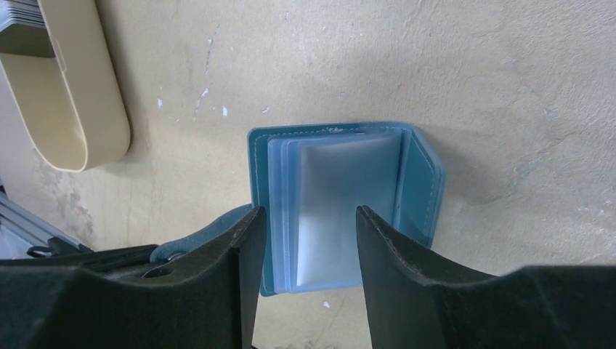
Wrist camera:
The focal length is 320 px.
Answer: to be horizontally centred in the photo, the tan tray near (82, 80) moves right.
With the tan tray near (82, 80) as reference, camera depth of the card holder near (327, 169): closer.
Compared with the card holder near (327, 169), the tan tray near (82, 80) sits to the left in the photo.
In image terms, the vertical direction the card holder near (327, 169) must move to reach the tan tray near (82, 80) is up.
